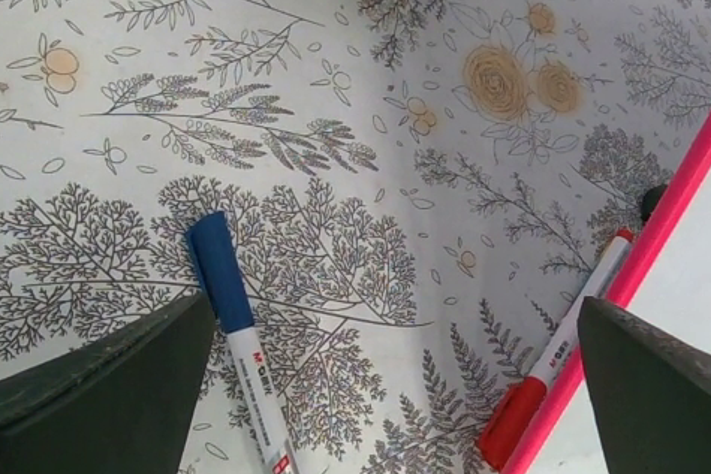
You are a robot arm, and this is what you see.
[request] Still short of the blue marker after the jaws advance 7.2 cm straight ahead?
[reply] no
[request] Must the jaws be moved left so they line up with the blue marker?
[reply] yes
